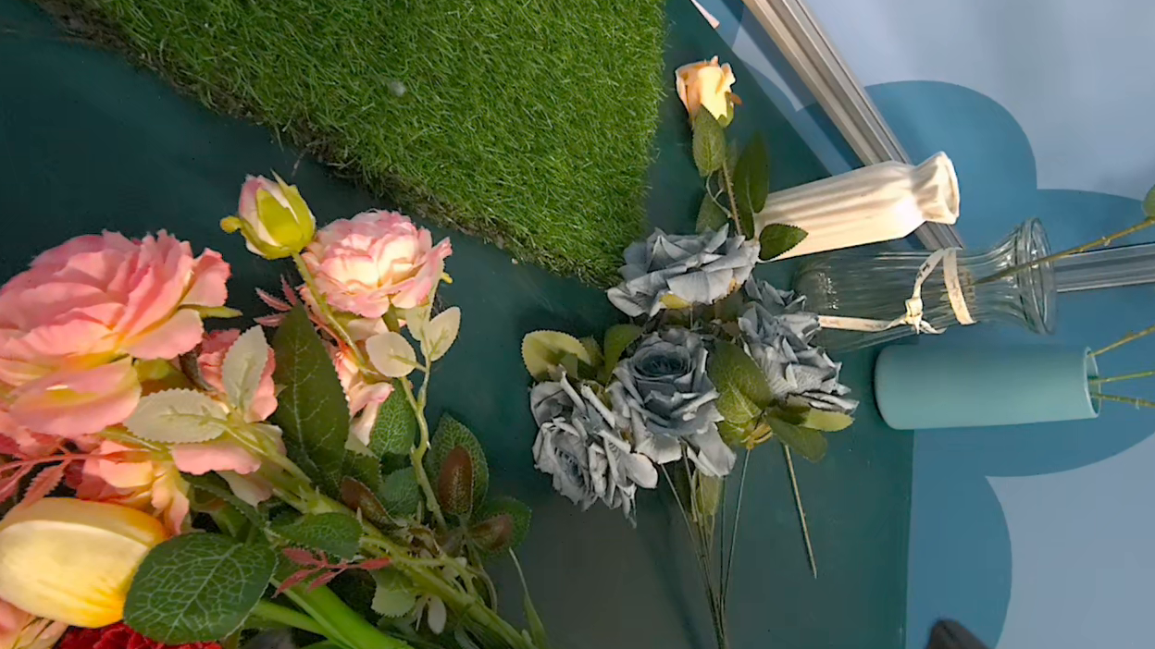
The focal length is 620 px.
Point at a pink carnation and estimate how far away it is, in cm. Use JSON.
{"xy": [372, 261], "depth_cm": 26.1}
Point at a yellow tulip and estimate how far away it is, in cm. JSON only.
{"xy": [63, 553], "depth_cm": 17.9}
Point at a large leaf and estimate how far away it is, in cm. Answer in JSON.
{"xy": [199, 584], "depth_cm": 19.4}
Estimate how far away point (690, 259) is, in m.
0.388
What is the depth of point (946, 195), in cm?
49.3
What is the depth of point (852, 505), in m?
0.683
